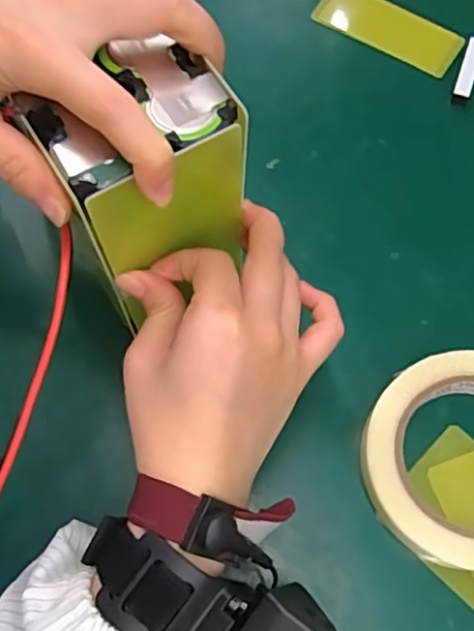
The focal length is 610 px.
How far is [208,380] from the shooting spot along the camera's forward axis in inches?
9.37

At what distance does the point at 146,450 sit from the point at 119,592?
55mm

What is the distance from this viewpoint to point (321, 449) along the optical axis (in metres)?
0.327

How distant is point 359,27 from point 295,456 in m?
0.311

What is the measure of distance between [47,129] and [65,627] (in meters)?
0.189

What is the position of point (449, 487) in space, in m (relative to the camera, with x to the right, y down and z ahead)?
(0.114, 0.093, 0.320)

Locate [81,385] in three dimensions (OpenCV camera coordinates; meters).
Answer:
(-0.086, 0.041, 0.340)

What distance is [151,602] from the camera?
0.227m

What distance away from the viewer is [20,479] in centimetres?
31.7

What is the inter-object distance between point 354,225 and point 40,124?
210 mm

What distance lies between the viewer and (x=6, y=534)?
30.8cm

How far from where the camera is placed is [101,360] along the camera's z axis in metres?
0.345

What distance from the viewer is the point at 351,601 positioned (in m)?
0.295

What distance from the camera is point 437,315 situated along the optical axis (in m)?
0.360

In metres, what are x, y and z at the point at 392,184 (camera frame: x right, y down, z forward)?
(0.100, -0.082, 0.400)

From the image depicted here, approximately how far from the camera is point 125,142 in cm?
21.7
